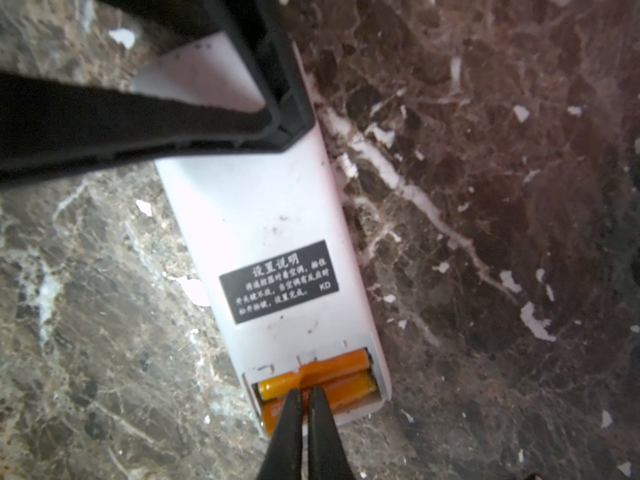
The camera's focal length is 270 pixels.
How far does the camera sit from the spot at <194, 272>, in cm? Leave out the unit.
10.4

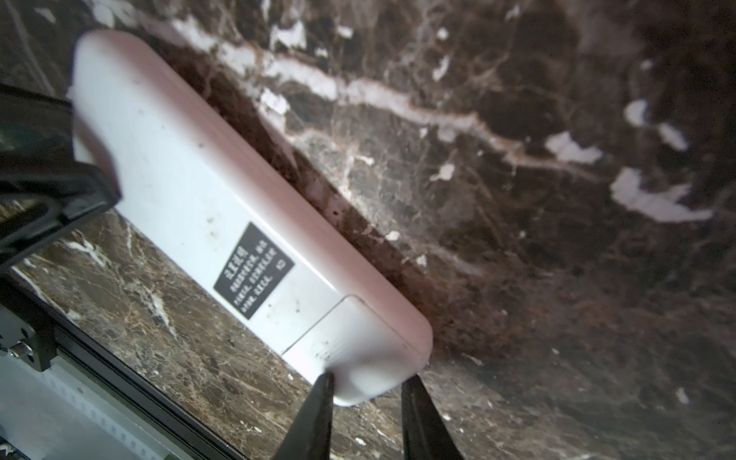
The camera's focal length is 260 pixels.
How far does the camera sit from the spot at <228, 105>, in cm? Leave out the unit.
8.3

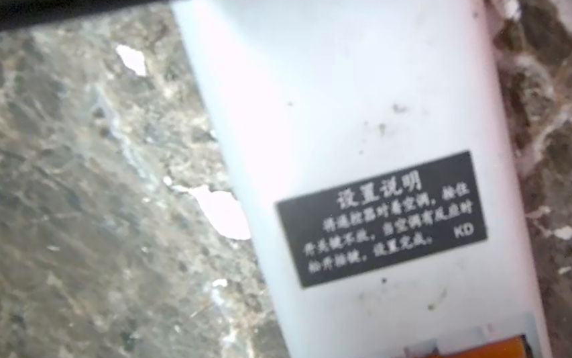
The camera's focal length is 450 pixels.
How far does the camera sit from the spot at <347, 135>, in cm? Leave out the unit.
8.0

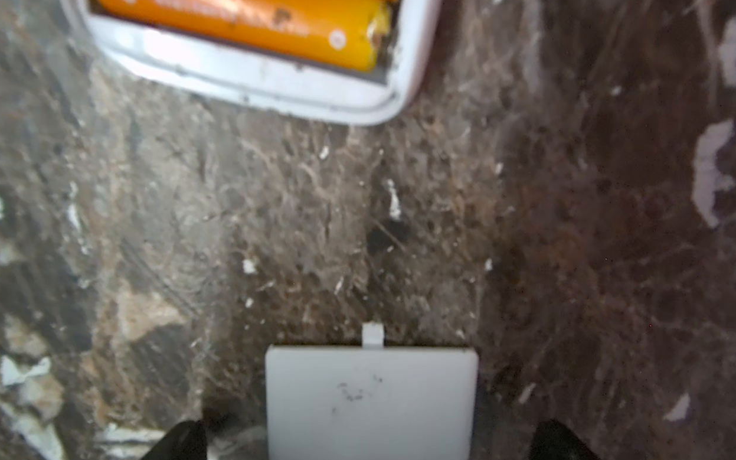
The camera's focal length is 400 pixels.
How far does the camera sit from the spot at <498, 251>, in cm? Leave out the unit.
8.7

